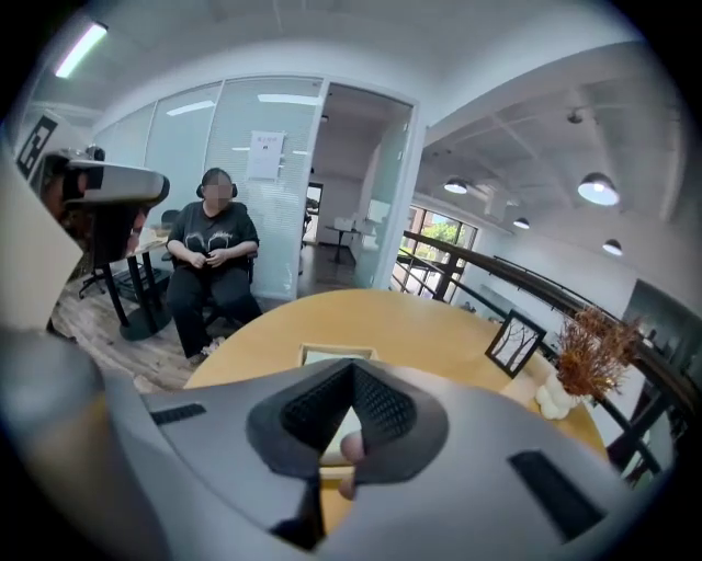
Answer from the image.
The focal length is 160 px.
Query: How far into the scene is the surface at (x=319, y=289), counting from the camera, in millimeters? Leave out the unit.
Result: 2130
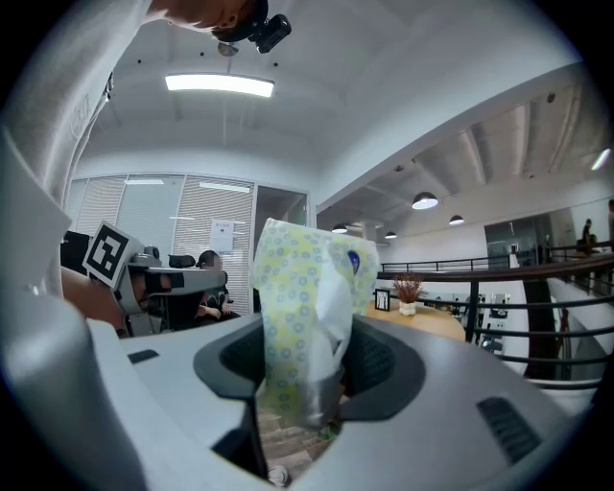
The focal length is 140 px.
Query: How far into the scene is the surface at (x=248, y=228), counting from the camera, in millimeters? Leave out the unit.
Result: 1894
